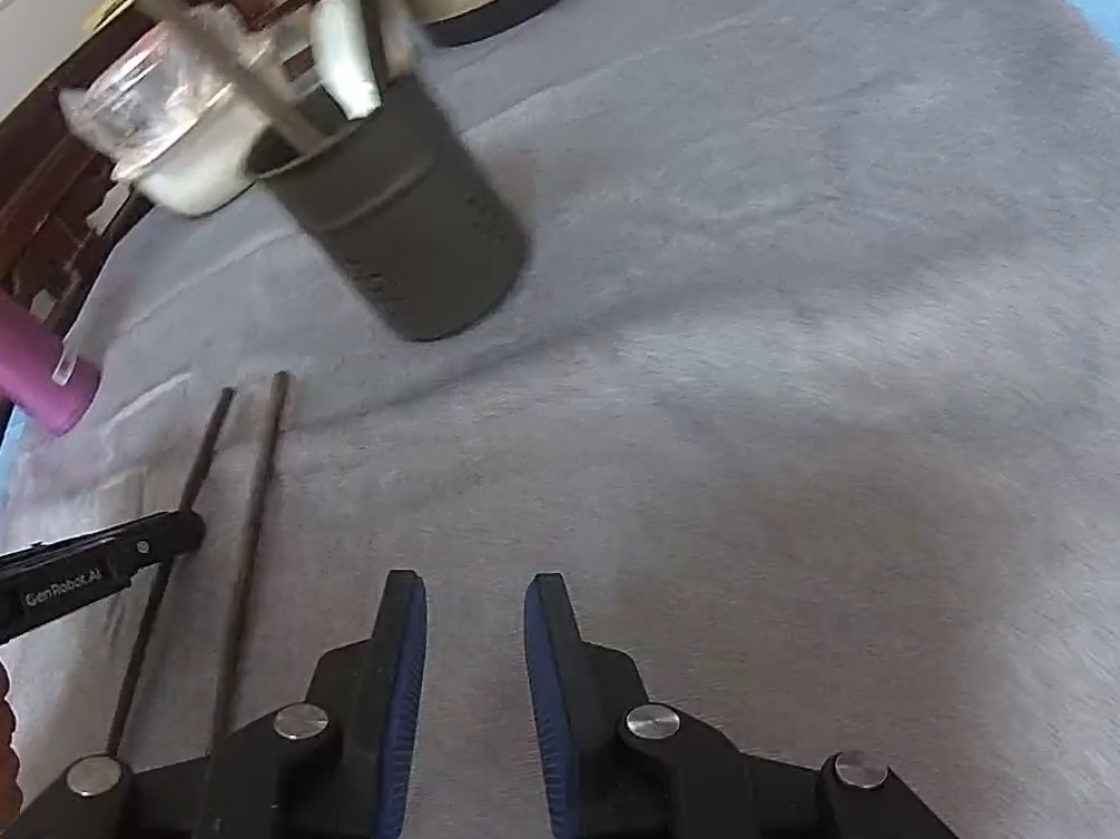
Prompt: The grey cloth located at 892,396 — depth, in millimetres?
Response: The camera is 168 millimetres from the grey cloth located at 892,396.

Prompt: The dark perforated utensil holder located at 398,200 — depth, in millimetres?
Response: The camera is 233 millimetres from the dark perforated utensil holder located at 398,200.

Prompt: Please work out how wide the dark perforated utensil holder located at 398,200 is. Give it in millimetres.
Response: 66 millimetres, roughly.

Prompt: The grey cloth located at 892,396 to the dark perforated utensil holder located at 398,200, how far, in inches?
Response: Around 6.8 inches.

